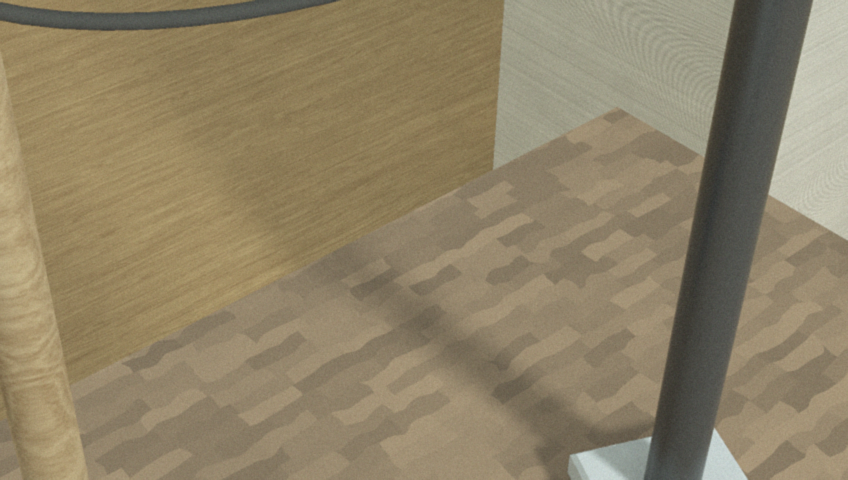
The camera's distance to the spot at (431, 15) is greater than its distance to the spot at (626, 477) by 220 centimeters.
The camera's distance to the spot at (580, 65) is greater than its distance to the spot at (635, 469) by 66 centimeters.
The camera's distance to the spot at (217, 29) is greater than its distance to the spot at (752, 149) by 226 centimeters.
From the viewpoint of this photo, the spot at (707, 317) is 48 centimeters away.
